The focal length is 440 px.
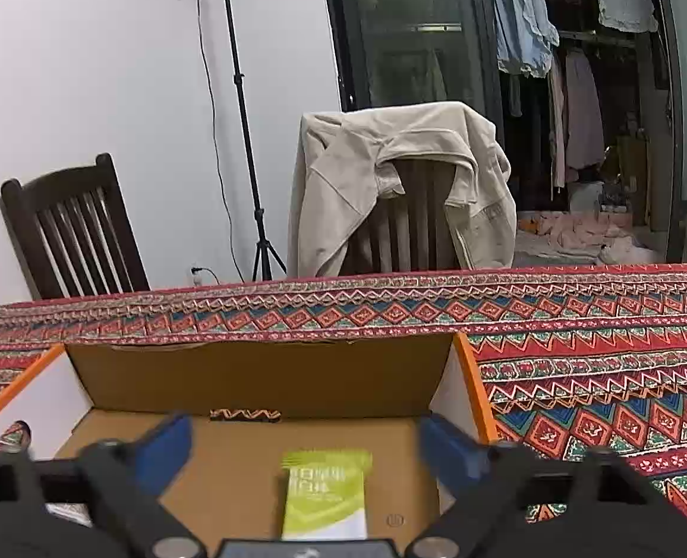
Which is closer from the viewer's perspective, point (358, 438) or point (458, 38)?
point (358, 438)

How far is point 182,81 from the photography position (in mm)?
1484

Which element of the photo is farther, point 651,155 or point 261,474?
point 651,155

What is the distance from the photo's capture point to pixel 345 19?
1677 mm

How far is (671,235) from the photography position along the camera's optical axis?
1880 mm

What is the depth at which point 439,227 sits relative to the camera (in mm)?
1126

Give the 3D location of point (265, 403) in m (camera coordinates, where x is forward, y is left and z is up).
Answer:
(0.325, 0.059, -0.095)

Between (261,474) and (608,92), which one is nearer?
(261,474)

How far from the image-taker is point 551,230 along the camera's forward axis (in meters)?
3.157

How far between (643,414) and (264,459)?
0.969ft

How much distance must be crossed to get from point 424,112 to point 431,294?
2.267ft

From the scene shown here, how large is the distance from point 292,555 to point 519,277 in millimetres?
557

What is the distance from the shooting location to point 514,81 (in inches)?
104.73

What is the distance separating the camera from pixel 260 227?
71.29 inches

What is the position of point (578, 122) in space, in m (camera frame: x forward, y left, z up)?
(2.750, -1.719, 1.164)

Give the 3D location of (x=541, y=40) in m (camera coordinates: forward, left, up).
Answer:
(2.028, -1.116, 1.340)

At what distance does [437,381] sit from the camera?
1.003 ft

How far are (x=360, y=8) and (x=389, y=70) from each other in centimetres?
32.1

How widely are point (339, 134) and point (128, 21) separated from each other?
84.7cm

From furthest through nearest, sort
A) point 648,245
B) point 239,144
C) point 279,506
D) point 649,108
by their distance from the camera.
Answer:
point 649,108 > point 648,245 > point 239,144 > point 279,506

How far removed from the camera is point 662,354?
1.145 ft

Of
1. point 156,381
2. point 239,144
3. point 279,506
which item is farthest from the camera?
point 239,144
